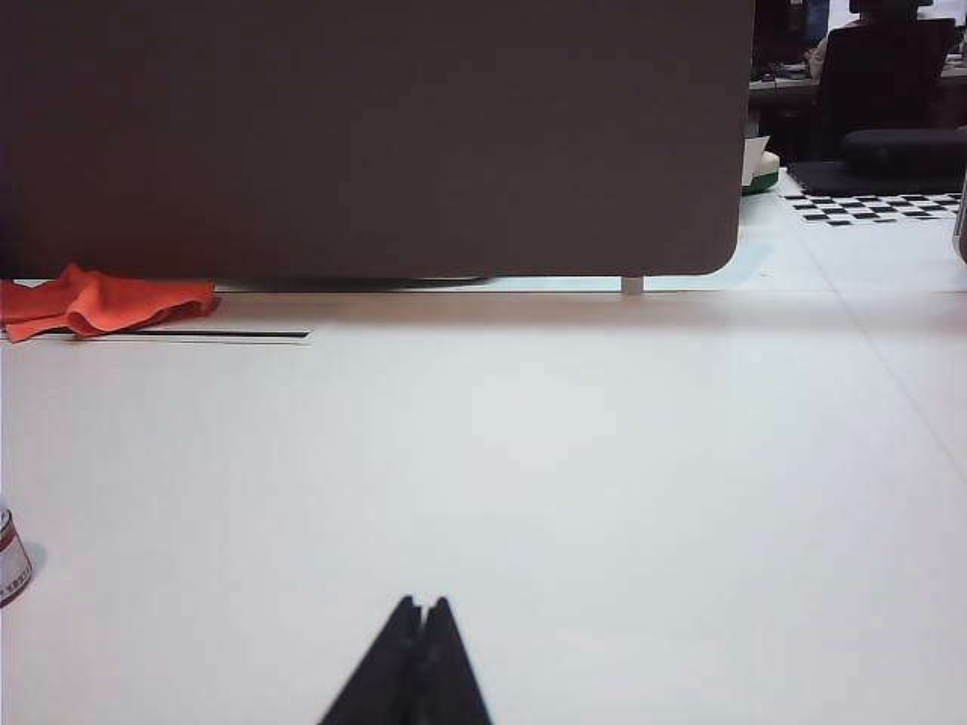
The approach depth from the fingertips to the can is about 0.188 metres.
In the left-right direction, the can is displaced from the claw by 0.249 metres to the left.
